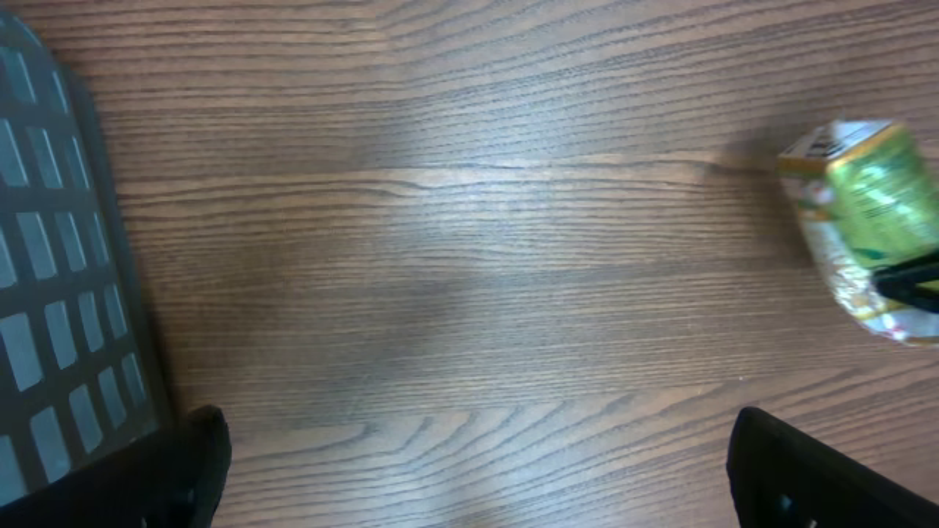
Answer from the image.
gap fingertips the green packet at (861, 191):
272 mm.
